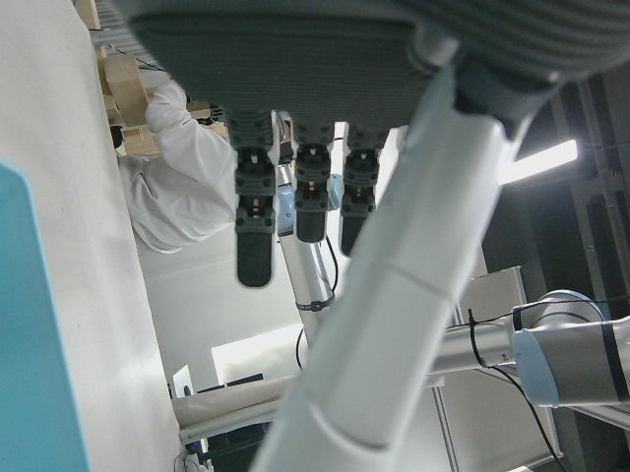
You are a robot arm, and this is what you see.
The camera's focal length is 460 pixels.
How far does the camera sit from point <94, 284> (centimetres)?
Roughly 63.6 cm.
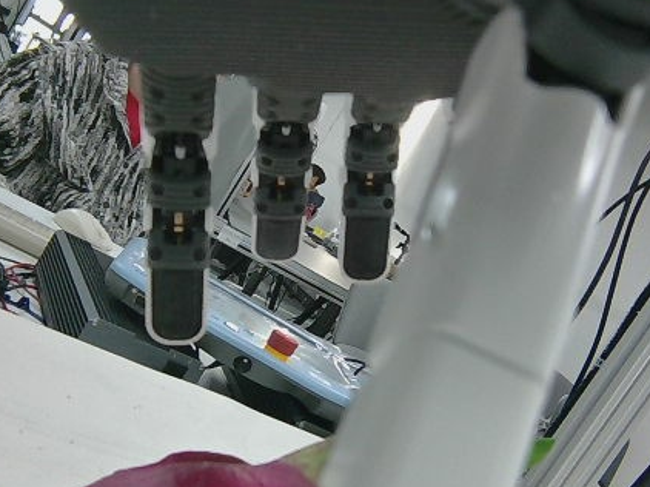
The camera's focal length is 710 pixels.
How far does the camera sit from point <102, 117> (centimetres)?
Roughly 150.2 cm.
